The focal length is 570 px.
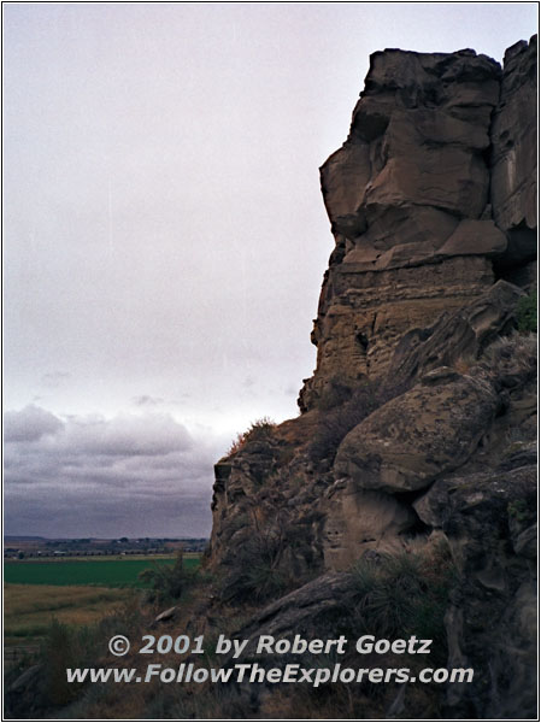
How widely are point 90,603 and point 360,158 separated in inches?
804

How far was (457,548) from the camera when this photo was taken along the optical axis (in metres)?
5.68

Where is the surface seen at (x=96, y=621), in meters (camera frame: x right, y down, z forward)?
(-4.71, 7.04, 15.59)

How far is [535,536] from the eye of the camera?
16.2ft

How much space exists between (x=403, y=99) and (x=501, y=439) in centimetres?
1597

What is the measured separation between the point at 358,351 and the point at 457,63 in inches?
437

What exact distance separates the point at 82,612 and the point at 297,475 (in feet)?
37.6

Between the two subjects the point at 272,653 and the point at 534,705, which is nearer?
the point at 534,705

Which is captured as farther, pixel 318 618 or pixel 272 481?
pixel 272 481

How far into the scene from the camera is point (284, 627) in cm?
688

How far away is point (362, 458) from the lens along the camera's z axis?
946 centimetres

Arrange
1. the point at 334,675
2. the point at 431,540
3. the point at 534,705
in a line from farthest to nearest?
the point at 431,540 → the point at 334,675 → the point at 534,705

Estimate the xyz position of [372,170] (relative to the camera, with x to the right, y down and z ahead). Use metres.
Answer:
(3.82, -7.12, 21.42)

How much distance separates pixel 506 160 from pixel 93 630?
19.2 metres

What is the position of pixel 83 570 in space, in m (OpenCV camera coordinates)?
(-16.82, 18.82, 51.75)

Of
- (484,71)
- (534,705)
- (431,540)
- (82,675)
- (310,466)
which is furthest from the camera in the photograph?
(484,71)

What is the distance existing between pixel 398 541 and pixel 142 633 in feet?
23.9

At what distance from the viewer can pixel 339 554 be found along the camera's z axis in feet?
31.6

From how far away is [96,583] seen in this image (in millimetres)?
31016

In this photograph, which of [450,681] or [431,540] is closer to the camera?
[450,681]

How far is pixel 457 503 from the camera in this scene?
19.1ft

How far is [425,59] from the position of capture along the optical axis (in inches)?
836

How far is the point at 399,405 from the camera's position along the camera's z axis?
966 cm
